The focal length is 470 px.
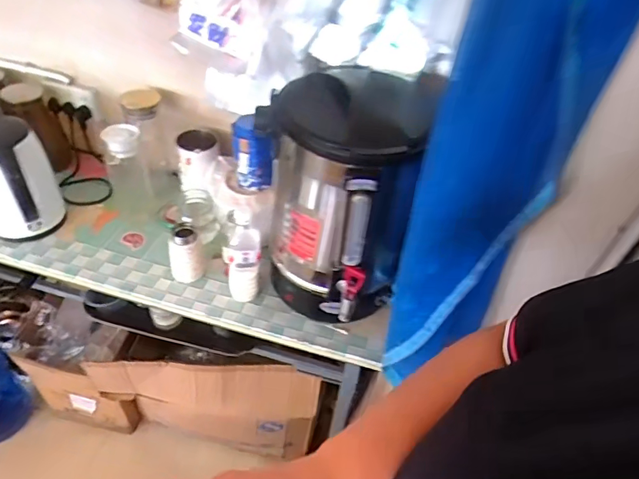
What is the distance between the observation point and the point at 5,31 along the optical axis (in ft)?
3.656

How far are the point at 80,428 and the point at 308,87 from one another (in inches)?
56.45

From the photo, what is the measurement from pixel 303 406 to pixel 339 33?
2.930ft

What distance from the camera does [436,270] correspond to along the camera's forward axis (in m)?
0.723

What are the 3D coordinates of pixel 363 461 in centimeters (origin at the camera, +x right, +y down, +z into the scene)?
(2.9, 14.3, 30.2)

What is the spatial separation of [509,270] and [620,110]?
288 millimetres

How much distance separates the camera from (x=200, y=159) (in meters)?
1.074

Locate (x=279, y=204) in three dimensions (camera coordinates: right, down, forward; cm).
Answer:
(-7.7, -6.8, 91.0)

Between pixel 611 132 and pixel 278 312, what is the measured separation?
681 millimetres

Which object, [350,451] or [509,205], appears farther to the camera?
[509,205]

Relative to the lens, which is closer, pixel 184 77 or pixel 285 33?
pixel 285 33

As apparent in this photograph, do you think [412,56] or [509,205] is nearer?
[509,205]

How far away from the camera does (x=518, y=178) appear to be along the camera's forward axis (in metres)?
0.619

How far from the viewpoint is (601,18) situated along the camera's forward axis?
475 millimetres

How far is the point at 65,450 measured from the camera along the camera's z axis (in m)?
1.559

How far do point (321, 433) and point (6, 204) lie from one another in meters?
1.167

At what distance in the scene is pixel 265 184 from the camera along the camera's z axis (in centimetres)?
107.3

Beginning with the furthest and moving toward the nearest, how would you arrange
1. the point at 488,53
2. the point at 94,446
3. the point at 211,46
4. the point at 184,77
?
the point at 94,446 → the point at 184,77 → the point at 211,46 → the point at 488,53

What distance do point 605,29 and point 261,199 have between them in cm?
74.9

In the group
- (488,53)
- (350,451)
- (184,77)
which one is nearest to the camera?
(350,451)

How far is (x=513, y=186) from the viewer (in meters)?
0.628

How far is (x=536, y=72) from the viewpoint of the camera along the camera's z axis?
19.80 inches

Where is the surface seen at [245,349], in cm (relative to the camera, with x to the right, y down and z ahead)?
(-17.9, 26.5, 112.8)
